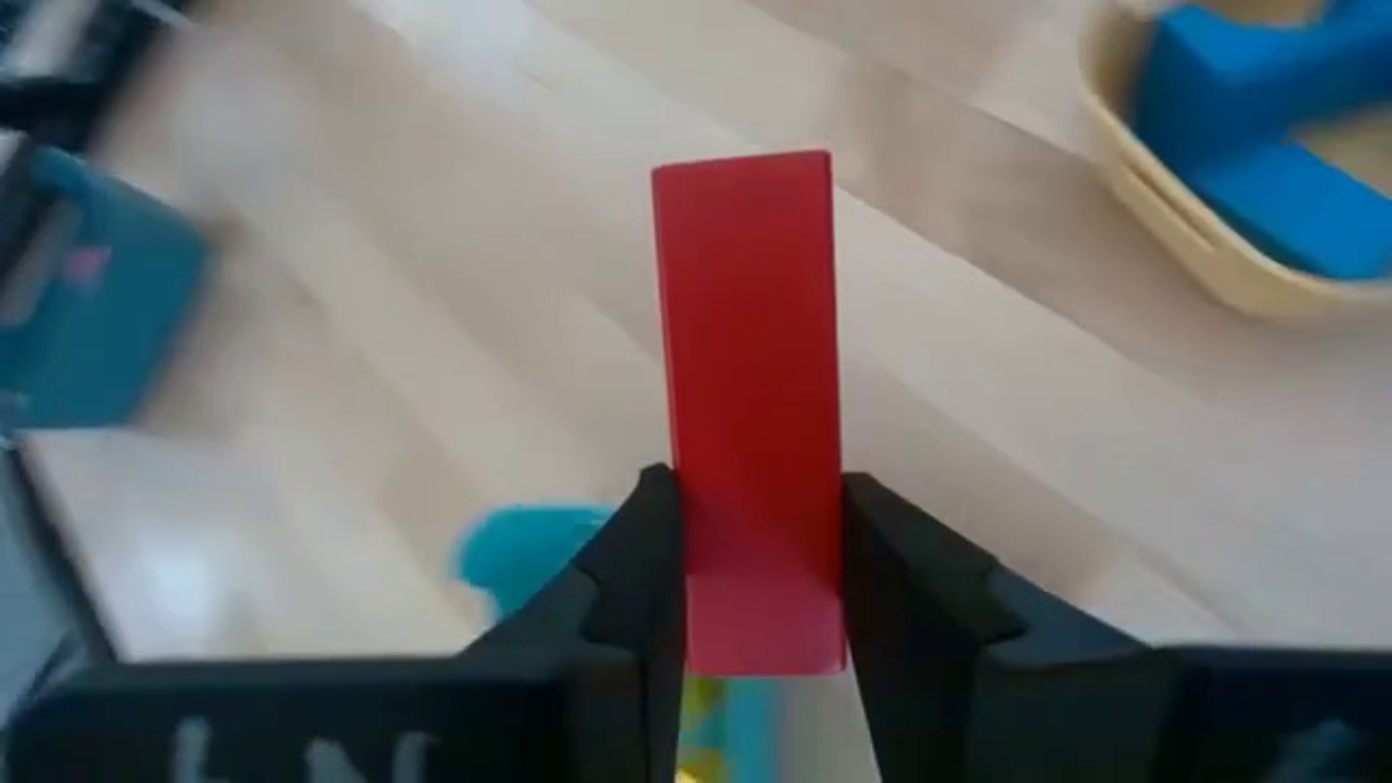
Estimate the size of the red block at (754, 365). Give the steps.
Real size ≈ 7.3 cm
Edge pixels: (740, 159), (776, 675)
Apparent size = √((776 - 740)² + (675 - 159)²) = 517 px
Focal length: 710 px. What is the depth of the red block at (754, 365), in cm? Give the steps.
Depth = focal length · real size / apparent size = 710 · 7.3 / 517 = 10.0 cm
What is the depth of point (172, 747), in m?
0.035
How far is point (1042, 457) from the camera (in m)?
0.220
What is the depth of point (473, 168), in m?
0.344
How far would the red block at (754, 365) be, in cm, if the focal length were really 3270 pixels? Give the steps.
Depth = focal length · real size / apparent size = 3270 · 7.3 / 517 = 46.2 cm
